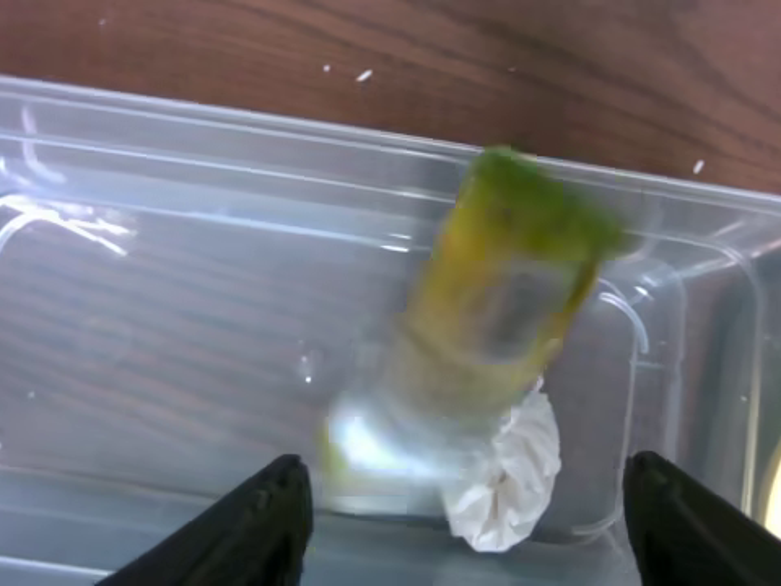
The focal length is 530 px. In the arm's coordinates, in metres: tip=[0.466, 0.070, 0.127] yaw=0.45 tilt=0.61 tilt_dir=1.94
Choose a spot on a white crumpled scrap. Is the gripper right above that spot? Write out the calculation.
White crumpled scrap: at (503, 479)
Going straight down, the gripper lands at: (442, 421)
Gap right in the image: about 0.021 m
Gap up in the image: about -0.018 m
Image right, in the arm's axes = (cos(yaw), sin(yaw)) = (cos(0.45), sin(0.45)) = (0.900, 0.435)
Image up, in the arm's axes = (-sin(yaw), cos(yaw)) = (-0.435, 0.900)
Move = gap right * image right + gap up * image up = 0.021 * (0.900, 0.435) + (-0.018) * (-0.435, 0.900) = (0.027, -0.007) m
New position = tip + move = (0.466, 0.070) + (0.027, -0.007) = (0.493, 0.063) m
Distance to move = sqrt(0.027^2 + (-0.007)^2) = 0.028 m
Lined up (within 0.02 m)? 0.028 >= 0.02, so no
